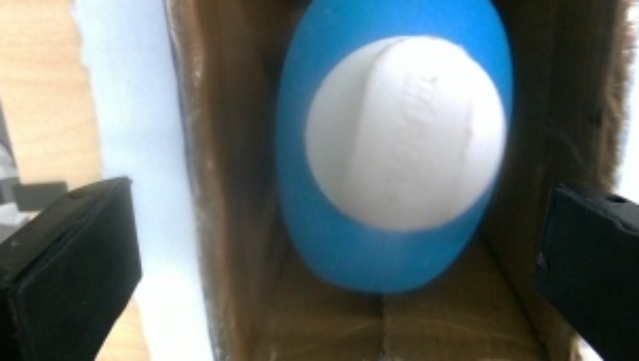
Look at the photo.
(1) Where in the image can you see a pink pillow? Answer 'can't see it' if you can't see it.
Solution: can't see it
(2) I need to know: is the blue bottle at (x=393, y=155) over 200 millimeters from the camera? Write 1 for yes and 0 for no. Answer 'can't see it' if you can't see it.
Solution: 0
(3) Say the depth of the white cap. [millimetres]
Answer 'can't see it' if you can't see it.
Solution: About 71 millimeters
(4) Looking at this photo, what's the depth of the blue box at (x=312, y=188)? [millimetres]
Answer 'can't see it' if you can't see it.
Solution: can't see it
